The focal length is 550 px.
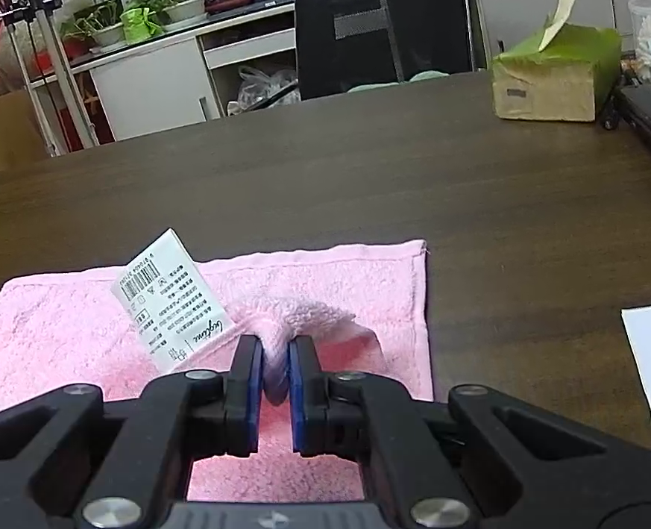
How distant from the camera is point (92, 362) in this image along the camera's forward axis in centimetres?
28.9

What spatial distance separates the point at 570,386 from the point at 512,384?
0.082 ft

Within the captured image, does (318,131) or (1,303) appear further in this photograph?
(318,131)

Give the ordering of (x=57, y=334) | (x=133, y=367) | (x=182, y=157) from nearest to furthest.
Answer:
(x=133, y=367) < (x=57, y=334) < (x=182, y=157)

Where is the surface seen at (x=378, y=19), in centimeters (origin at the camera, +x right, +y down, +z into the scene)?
(12.6, -54.4, 115.6)

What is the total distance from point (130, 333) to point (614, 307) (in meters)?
0.258

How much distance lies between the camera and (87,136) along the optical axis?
1.569m

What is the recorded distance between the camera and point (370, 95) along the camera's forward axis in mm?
638

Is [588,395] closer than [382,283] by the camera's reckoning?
Yes

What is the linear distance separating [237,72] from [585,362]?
1.744 m

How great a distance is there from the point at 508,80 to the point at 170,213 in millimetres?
319

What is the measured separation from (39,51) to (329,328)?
6.155ft

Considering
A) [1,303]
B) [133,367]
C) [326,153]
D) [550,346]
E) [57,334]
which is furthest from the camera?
[326,153]

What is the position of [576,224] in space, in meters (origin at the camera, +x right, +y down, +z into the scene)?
(0.149, -0.021, 0.306)

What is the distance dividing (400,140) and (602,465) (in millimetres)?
441

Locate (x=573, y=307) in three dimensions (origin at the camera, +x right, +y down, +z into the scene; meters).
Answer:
(0.119, 0.022, 0.248)

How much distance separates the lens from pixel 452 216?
0.351m

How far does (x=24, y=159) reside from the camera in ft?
5.985

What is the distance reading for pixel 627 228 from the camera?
0.945 feet

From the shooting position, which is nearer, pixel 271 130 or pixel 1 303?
pixel 1 303

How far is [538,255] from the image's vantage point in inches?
11.44

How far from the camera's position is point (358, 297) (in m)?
0.292

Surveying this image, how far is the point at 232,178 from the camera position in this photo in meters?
0.499
